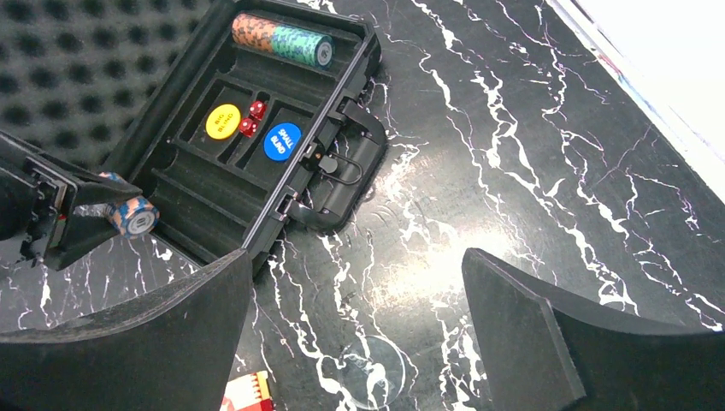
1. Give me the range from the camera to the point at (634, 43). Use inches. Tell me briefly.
Roughly 14.6 inches.
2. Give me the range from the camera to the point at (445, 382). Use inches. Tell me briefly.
Roughly 12.9 inches.
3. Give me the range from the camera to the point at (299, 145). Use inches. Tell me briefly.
Roughly 15.1 inches.
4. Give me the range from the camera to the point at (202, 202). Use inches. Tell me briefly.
Roughly 16.9 inches.
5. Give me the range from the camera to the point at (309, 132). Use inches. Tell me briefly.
Roughly 15.3 inches.
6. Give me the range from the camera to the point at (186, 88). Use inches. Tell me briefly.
Roughly 18.5 inches.
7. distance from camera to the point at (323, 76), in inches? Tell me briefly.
Somewhere near 17.0 inches.
